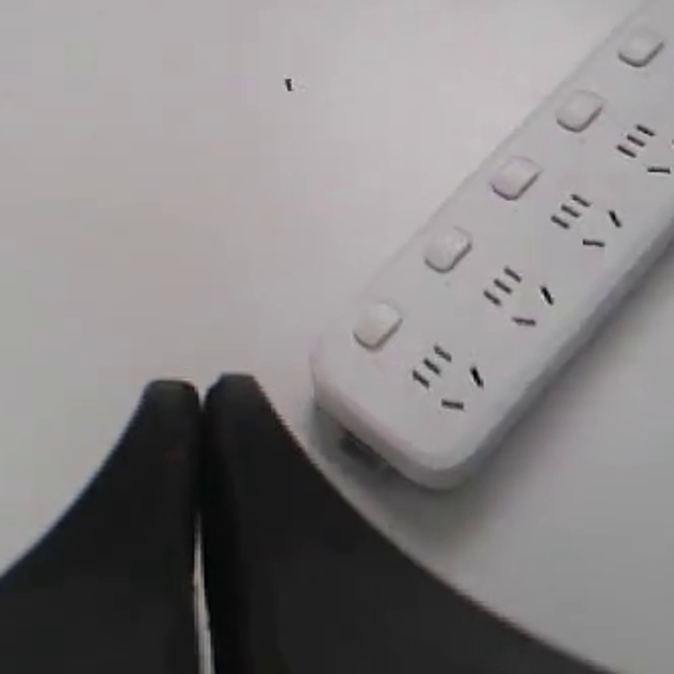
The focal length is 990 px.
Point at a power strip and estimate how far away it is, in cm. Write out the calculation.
Position in the image: (571, 217)
Edges: (492, 156), (636, 279)
Size in pixels = √((636 − 492)² + (279 − 156)²) = 189 px
Physical size ≈ 7.4 cm
Distance = focal length × physical size ÷ size in pixels = 990 × 7.4 ÷ 189 = 38.8 cm
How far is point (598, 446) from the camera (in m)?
0.372
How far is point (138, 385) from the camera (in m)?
0.425
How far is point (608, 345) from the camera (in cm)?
39.1
